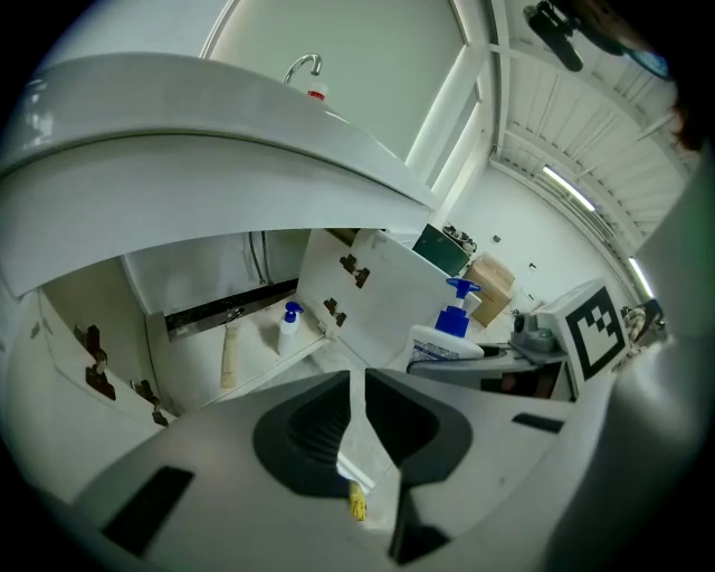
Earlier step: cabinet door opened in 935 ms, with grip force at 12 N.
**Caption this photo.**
A gripper's view of an open white cabinet under a sink, with pump bottles nearby.

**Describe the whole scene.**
A fisheye view shows a white sink cabinet with its doors open and a pump bottle and a beige tube-like item inside. Another blue-topped pump bottle is to the right, near a panel with a black and white square pattern. Behind it are a cardboard box, white walls and a ceiling with bright strip lights.

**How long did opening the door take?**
Opening the cabinet door took 935 ms.

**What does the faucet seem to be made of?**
It looks like shiny, chrome-like metal.

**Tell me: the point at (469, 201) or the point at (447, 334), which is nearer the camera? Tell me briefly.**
The point at (447, 334) is closest.

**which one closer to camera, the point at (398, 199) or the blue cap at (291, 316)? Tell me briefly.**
The point at (398, 199) is closer.

